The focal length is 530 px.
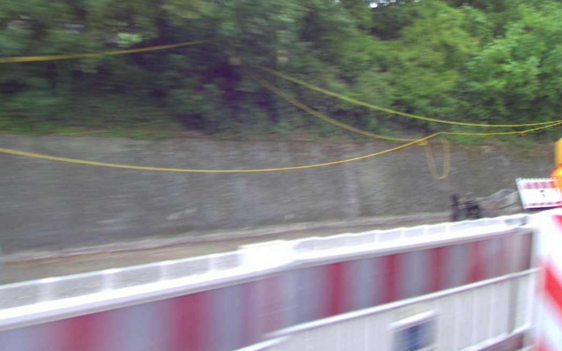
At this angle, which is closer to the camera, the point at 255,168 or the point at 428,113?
the point at 255,168

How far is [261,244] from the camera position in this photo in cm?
1070

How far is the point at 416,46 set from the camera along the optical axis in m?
16.2

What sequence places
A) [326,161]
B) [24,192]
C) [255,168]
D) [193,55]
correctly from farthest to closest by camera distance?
[326,161], [255,168], [193,55], [24,192]

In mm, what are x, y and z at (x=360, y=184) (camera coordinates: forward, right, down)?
(14125, 2087, 220)

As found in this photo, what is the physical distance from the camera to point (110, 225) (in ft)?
32.2

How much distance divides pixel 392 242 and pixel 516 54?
10.8 metres

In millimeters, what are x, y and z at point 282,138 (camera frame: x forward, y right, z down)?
(12872, 31, -880)

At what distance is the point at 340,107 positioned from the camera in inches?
577

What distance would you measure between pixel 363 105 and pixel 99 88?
23.5 feet

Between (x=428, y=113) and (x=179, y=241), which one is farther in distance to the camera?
(x=428, y=113)

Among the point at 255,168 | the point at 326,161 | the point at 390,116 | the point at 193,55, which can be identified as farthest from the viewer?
the point at 390,116

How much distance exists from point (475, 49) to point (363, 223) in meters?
8.60

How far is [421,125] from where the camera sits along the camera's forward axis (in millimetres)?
16473

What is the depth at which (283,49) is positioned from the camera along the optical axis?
35.8 ft

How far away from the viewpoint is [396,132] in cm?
1551

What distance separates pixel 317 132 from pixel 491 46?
25.0 ft

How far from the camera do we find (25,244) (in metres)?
8.74

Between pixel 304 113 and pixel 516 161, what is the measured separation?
8.41 metres

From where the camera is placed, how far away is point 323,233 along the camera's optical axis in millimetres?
12369

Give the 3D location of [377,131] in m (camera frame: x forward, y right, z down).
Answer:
(15.22, 2.75, -1.23)

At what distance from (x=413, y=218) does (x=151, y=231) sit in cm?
778

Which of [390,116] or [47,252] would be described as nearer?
[47,252]
